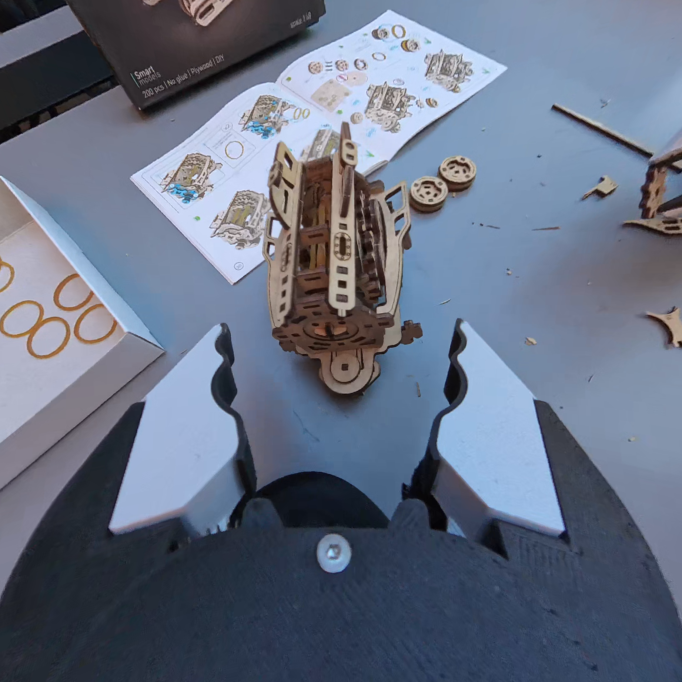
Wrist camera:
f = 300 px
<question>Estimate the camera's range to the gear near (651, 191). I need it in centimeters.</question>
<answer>13.1 cm.</answer>
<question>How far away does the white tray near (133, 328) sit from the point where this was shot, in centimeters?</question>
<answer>16.9 cm.</answer>
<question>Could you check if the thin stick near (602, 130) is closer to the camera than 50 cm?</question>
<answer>Yes.</answer>
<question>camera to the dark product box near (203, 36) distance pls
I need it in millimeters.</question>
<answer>251 mm.</answer>
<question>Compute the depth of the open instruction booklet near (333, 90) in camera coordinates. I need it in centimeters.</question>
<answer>25.9 cm.</answer>
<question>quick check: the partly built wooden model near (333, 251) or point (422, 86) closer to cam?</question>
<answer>The partly built wooden model near (333, 251).</answer>
